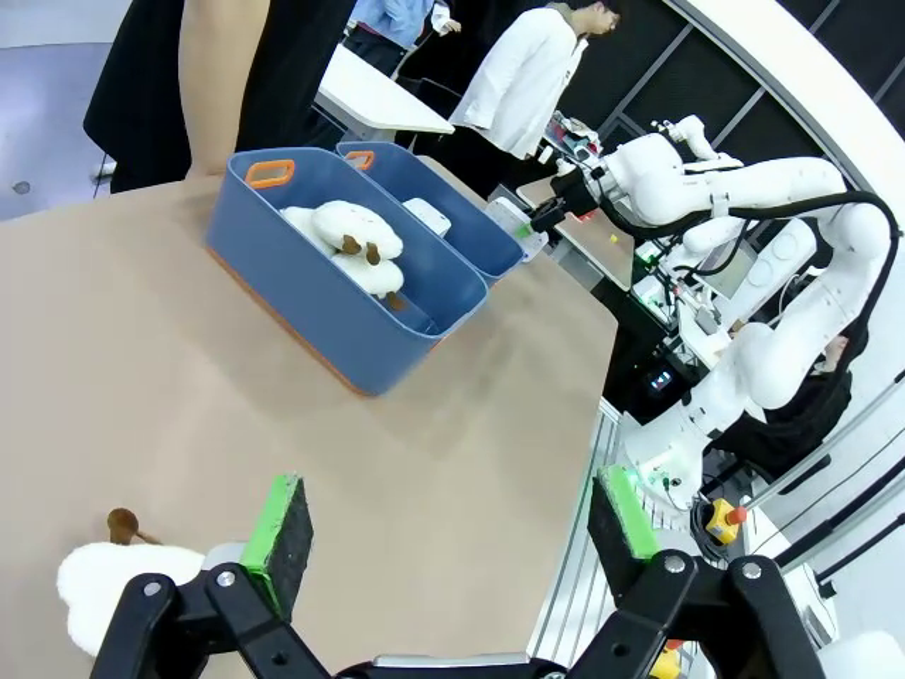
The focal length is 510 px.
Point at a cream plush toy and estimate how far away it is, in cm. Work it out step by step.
Pixel: (349, 227)
Opposite edges: (316, 211), (401, 253)
Apparent span = √((401 − 316)² + (253 − 211)²) = 95 px
Real span ≈ 10.3 cm
Distance = focal length × real span ÷ apparent span = 510 × 10.3 ÷ 95 = 55.3 cm
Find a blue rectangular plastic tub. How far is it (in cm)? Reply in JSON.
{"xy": [369, 343], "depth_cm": 44.0}
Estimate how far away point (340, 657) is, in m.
0.29
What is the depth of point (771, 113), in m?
3.20
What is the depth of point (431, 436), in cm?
49.9
